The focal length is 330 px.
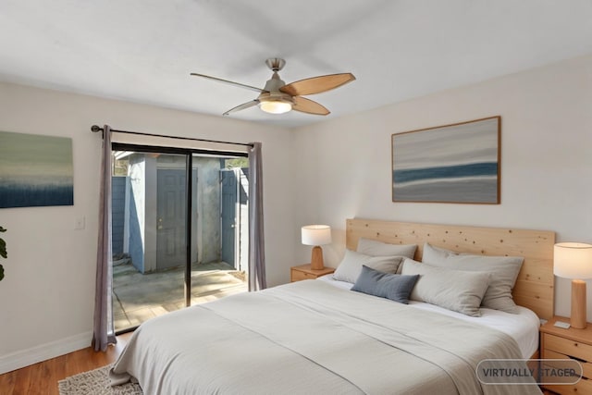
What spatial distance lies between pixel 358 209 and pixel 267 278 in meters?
1.64

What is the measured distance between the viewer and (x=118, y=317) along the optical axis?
11.8ft

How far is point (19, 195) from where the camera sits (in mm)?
2812

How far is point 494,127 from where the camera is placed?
2.83 meters

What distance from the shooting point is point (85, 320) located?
3.18m

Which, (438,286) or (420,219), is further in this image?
(420,219)

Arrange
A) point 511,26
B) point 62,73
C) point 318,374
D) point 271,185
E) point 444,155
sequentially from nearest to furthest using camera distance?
1. point 318,374
2. point 511,26
3. point 62,73
4. point 444,155
5. point 271,185

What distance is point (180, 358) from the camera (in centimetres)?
186

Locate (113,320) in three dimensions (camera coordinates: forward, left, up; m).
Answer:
(3.30, 1.85, -1.25)

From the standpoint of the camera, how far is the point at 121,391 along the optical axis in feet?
7.93

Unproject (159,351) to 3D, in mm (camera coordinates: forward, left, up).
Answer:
(2021, 848, -961)

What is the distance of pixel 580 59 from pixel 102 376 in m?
4.45

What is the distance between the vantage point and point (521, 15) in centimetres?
182

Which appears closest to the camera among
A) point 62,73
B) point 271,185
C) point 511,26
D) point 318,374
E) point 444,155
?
point 318,374

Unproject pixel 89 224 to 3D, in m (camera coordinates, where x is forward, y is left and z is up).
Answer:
(3.19, 2.03, -0.26)

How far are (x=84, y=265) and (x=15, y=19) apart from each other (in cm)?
219

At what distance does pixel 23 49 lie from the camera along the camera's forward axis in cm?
217

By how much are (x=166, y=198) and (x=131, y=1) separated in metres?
2.49

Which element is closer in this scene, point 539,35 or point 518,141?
point 539,35

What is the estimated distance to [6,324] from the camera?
2.78m

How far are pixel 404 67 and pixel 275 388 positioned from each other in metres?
2.37

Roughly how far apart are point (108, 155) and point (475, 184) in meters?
3.48
